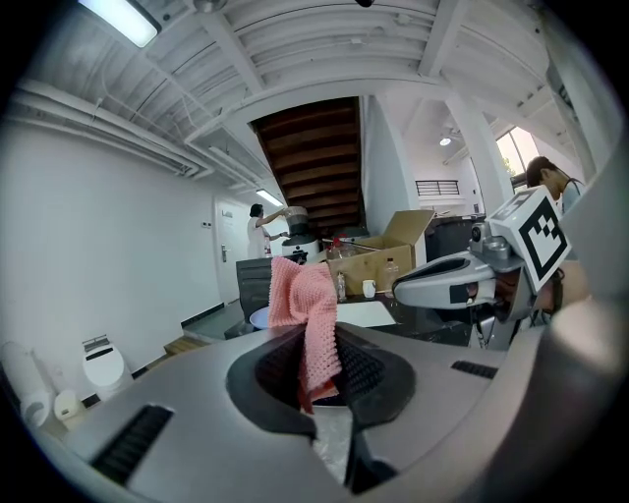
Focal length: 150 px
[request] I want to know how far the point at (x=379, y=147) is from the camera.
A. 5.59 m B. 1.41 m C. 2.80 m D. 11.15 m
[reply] B
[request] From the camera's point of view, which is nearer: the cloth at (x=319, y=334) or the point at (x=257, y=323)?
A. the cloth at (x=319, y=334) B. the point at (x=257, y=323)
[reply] A
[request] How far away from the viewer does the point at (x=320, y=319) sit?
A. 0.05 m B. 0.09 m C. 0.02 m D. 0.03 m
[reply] B
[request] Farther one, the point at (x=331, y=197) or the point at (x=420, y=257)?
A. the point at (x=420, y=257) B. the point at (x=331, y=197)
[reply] B
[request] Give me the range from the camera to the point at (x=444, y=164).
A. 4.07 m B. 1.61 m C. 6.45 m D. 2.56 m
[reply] D
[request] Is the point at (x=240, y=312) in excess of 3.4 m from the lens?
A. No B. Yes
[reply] A
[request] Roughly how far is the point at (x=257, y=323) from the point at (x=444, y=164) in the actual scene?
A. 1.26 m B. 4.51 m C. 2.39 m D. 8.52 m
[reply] B
